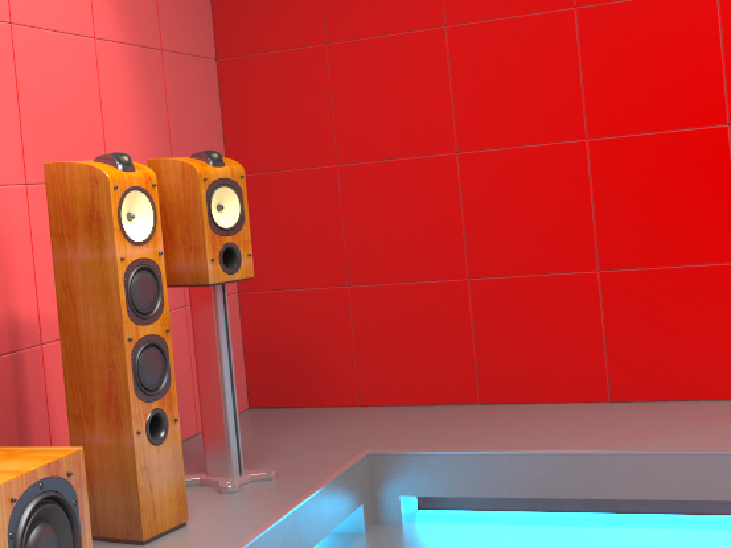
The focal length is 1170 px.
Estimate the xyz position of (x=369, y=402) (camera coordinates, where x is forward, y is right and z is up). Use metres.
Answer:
(4.86, 0.01, -0.52)

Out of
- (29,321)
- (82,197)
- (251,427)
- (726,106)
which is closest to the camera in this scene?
(82,197)

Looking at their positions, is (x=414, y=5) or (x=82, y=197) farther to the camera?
(x=414, y=5)

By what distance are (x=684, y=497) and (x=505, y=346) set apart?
1109 millimetres

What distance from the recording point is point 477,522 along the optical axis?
3.99m

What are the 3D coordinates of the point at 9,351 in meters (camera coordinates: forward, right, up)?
(3.42, -1.05, -0.23)

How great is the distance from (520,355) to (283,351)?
99 centimetres

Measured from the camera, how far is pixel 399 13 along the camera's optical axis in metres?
4.66

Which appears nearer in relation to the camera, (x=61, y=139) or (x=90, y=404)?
(x=90, y=404)

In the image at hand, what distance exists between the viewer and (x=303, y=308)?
4909 millimetres

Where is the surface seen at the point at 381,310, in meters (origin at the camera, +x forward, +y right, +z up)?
(4.81, 0.06, -0.15)

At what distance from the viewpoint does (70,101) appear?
12.5 ft

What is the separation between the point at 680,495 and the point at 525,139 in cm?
150

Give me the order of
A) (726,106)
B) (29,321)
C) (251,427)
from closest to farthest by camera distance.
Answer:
(29,321)
(726,106)
(251,427)

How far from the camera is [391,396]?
190 inches

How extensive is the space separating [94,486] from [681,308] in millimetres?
2335

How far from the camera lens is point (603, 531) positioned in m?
3.80

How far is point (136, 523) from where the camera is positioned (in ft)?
10.2

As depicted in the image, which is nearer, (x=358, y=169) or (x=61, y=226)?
(x=61, y=226)

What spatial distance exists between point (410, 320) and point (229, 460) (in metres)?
1.30

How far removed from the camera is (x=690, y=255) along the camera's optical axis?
4.42 m

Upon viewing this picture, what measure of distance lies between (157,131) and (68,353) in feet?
4.72

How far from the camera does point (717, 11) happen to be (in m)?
4.31
